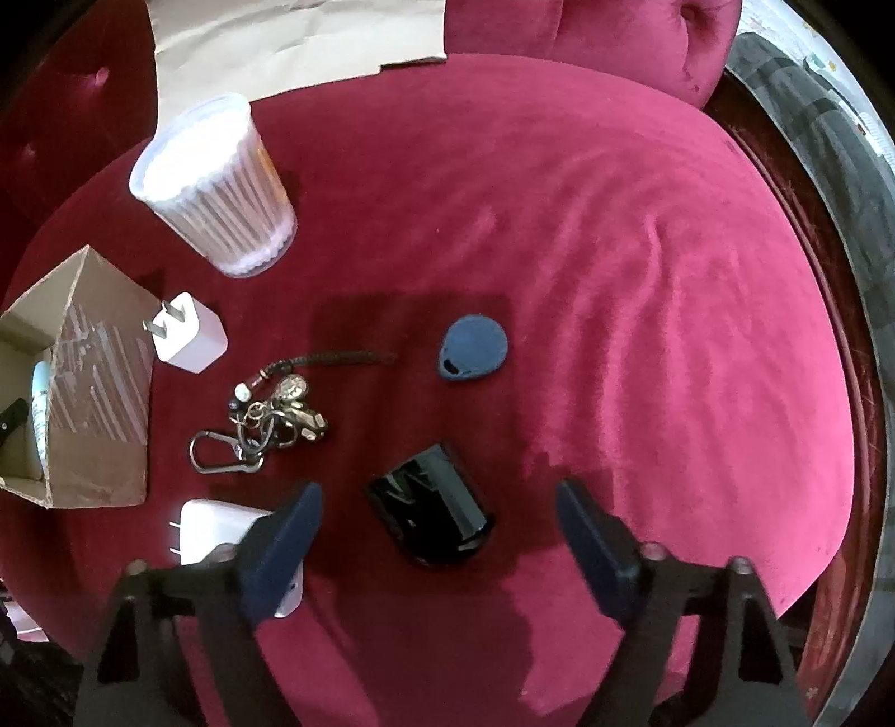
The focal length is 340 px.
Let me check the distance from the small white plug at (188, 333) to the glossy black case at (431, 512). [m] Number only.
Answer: 0.126
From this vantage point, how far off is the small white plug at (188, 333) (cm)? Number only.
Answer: 12.0
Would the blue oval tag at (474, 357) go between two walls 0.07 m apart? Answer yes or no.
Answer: Yes
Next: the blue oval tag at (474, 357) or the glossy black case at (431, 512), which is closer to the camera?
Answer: glossy black case
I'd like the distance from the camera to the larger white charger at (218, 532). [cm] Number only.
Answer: 10.4
